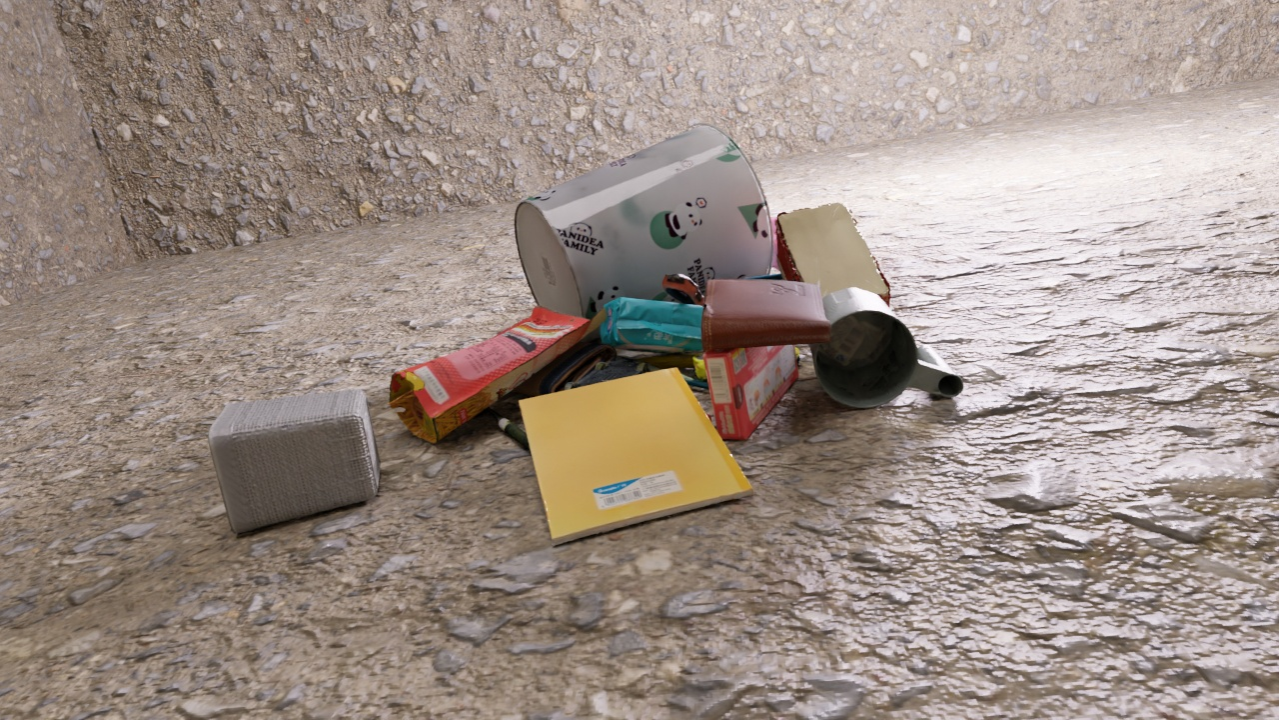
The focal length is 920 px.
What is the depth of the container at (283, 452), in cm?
75.9
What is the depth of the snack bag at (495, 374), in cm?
90.4
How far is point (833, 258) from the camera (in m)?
0.92
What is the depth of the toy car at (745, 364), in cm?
89.3
